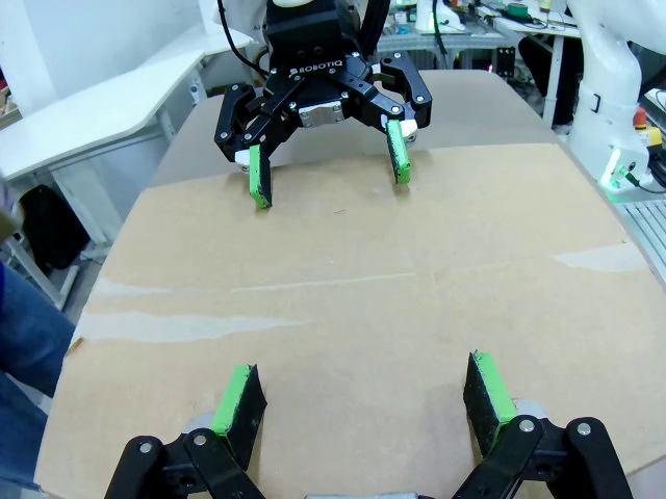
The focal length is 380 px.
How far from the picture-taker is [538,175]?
0.226 meters

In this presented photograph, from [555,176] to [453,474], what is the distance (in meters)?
0.202

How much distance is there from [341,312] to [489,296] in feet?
0.233

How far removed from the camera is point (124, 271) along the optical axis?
0.213 m

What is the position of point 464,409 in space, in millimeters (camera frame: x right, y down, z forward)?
(52, 60, 133)

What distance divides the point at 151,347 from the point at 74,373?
0.052m

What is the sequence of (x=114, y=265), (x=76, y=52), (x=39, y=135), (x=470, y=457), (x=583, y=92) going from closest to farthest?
(x=470, y=457) → (x=114, y=265) → (x=583, y=92) → (x=39, y=135) → (x=76, y=52)

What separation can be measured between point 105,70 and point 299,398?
2073 mm

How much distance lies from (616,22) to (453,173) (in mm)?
460

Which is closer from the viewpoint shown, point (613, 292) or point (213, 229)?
point (613, 292)

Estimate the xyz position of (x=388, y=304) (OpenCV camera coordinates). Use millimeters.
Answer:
(26, 23, 175)

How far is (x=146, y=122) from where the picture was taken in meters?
0.702

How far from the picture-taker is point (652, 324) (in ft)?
0.453

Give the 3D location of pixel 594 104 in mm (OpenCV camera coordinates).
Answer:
(438, -252, 486)

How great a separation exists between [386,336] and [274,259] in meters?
0.077

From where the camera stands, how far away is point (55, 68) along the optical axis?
3.930ft

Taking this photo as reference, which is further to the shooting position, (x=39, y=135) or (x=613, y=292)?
(x=39, y=135)

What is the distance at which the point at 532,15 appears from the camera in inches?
50.96

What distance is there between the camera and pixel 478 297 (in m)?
0.169

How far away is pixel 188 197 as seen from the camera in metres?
0.259

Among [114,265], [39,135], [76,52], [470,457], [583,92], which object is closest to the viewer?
[470,457]

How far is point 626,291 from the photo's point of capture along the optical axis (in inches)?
6.07

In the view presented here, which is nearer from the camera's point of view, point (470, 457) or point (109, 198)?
point (470, 457)
